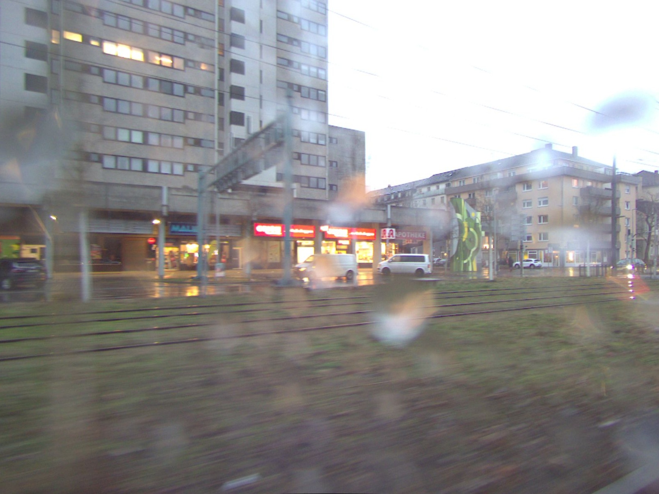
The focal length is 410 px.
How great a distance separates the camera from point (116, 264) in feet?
117

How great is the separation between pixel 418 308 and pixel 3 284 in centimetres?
2300

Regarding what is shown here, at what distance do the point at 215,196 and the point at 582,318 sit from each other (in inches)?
938

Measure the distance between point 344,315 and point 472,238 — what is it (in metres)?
43.1

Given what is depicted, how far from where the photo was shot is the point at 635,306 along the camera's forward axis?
34.4 feet

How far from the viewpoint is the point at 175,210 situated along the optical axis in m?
37.1

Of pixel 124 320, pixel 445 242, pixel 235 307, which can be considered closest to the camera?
pixel 124 320

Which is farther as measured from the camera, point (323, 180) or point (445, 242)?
point (323, 180)

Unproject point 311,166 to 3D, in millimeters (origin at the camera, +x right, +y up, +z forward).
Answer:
(-2277, 9919, 52092)

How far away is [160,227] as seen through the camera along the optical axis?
106ft

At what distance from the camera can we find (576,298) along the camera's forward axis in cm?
1219

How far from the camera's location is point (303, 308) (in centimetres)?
1014

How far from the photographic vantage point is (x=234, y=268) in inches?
1493

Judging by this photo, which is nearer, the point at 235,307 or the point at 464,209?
the point at 235,307

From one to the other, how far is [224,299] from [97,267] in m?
28.7

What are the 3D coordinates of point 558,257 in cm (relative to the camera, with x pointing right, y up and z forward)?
(3617, -152, 6393)

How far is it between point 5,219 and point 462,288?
114 ft

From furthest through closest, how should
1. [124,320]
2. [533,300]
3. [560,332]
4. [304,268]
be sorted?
[304,268]
[533,300]
[124,320]
[560,332]

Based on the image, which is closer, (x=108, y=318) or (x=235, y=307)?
(x=108, y=318)

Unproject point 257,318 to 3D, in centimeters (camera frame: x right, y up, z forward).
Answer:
(-150, -143, 839)

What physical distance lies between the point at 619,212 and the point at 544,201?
606 inches

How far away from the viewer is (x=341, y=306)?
1054cm

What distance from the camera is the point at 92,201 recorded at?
93.8 feet
